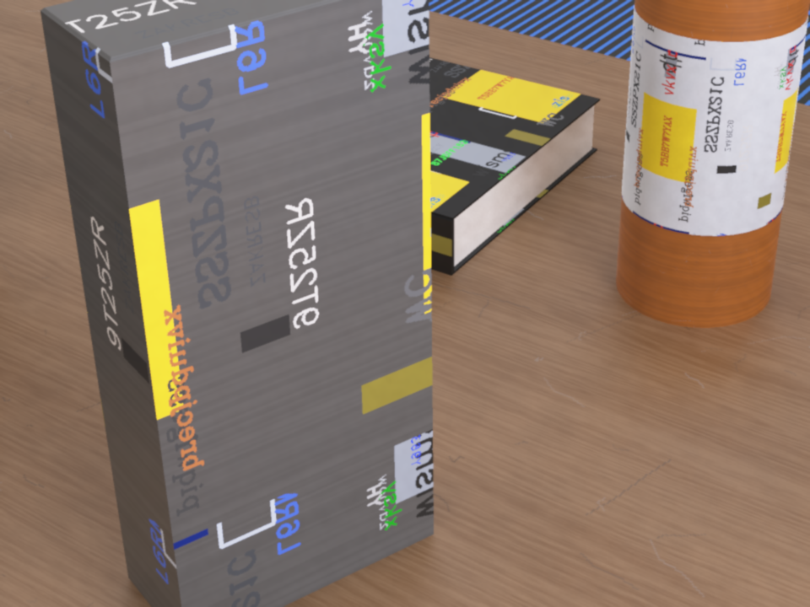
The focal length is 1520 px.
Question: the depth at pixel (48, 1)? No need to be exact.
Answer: Approximately 864 mm

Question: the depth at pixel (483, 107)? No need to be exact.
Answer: Approximately 676 mm

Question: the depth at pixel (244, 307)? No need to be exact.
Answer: Approximately 389 mm

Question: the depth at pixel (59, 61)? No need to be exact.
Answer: Approximately 363 mm

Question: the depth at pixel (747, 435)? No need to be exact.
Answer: Approximately 515 mm

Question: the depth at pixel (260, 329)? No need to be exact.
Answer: Approximately 396 mm

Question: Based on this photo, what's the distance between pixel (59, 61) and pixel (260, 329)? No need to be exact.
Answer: Approximately 85 mm

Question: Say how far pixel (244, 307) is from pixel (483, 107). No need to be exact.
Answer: Approximately 309 mm

